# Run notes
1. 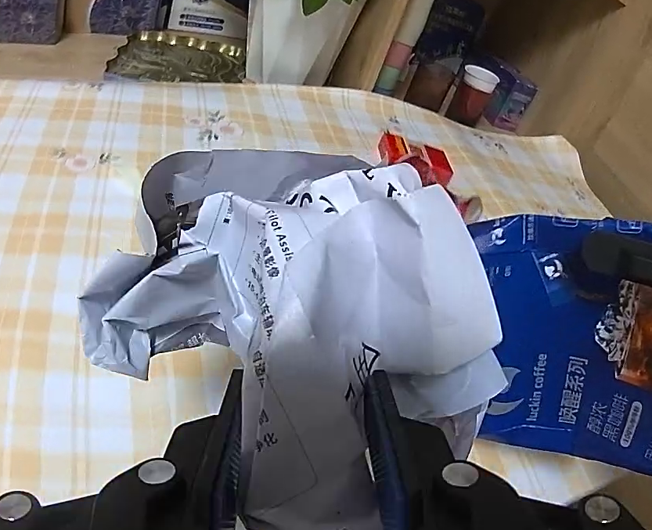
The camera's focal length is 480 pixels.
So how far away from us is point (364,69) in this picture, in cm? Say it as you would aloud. sixty-seven centimetres
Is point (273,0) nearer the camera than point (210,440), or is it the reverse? point (210,440)
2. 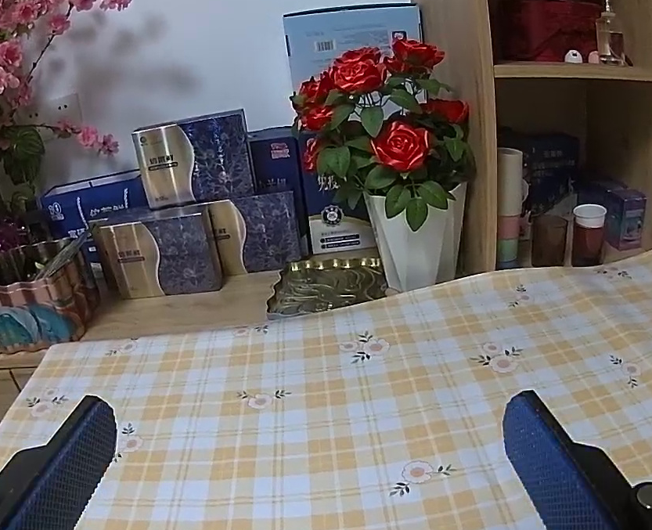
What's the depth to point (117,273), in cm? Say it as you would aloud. ninety-one centimetres
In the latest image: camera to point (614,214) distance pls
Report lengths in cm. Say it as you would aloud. eighty-eight centimetres
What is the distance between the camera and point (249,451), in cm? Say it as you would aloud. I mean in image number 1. ten centimetres
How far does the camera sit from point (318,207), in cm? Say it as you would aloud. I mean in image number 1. eleven centimetres
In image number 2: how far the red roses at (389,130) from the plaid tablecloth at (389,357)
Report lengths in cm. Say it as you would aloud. thirty-one centimetres
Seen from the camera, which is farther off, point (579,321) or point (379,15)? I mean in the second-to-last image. point (379,15)
